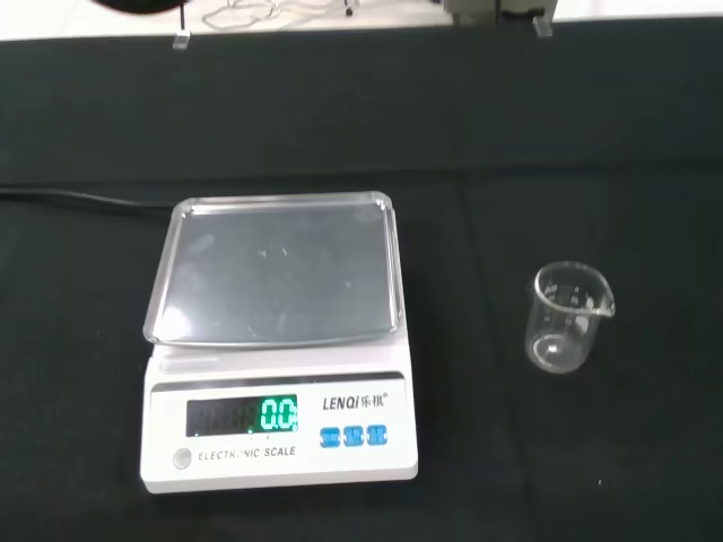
Going by depth from the camera, is the spot at (128, 69) the nearer one relative to the spot at (364, 273)? Answer yes or no.
No.
what's the real distance the spot at (211, 360) to the spot at (165, 521)
It comes to 110 mm.
Give me the depth of the spot at (260, 116).
It's about 807 mm away.
Estimate, in the real 3D scene, the distance from the spot at (593, 364) to the spot at (607, 307).
Roughly 73 mm.
depth check: the spot at (165, 521) vs the spot at (593, 364), which is farther
That's the spot at (593, 364).
